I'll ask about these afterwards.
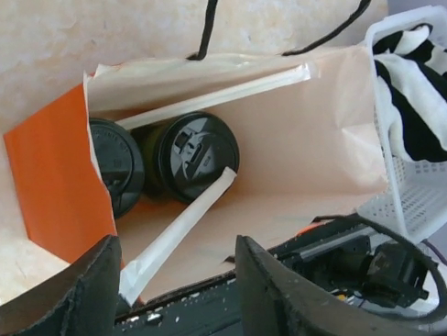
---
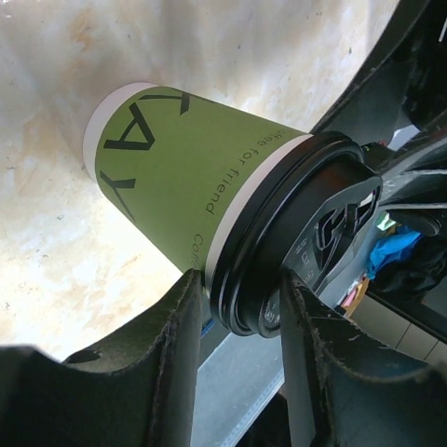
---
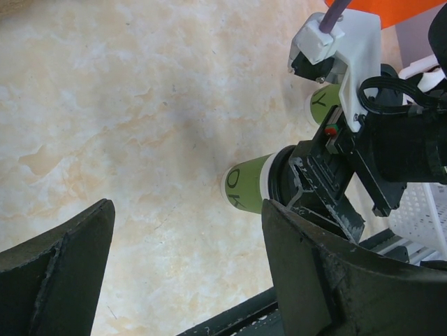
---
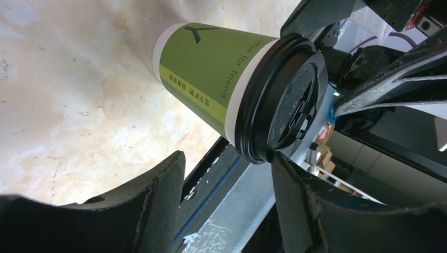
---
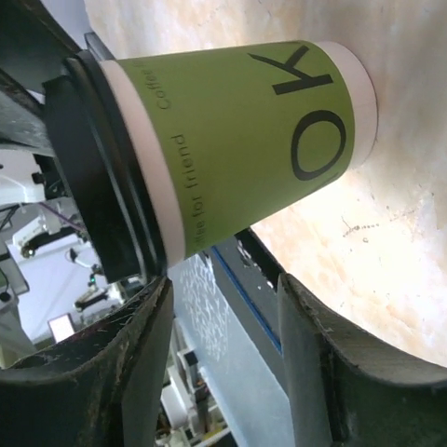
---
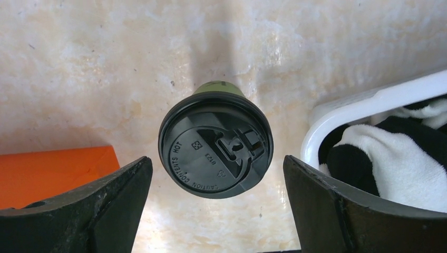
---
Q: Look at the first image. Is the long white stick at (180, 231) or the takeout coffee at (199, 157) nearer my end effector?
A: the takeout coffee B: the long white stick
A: B: the long white stick
